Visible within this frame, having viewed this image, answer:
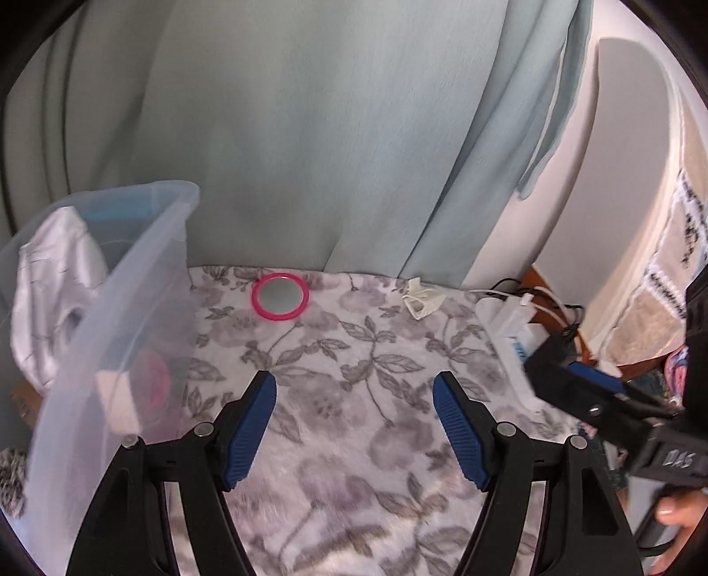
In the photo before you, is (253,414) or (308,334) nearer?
(253,414)

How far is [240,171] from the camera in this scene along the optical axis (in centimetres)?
25.0

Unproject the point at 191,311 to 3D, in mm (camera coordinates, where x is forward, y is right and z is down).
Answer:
(232, -156, 8)

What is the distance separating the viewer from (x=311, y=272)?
1.143ft

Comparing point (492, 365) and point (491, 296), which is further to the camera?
point (491, 296)

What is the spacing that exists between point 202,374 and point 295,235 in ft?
0.635

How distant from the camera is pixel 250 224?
300 millimetres

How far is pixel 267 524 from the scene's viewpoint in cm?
14.4

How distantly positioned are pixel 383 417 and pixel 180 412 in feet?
0.615

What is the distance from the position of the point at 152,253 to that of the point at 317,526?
0.692 feet

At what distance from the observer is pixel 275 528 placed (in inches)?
5.64

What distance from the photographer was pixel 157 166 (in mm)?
223

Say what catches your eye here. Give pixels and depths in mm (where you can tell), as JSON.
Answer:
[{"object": "floral desk", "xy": [354, 363], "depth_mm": 278}, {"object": "pink mirror", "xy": [280, 297]}, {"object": "clear bin", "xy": [132, 319]}]

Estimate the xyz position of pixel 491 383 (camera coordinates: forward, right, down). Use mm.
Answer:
(289, 170, 97)

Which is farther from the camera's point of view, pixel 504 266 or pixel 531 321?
pixel 504 266

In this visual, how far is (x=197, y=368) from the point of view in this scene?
22.9 cm

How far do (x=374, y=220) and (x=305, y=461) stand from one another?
0.831 feet

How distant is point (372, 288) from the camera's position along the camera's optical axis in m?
0.369
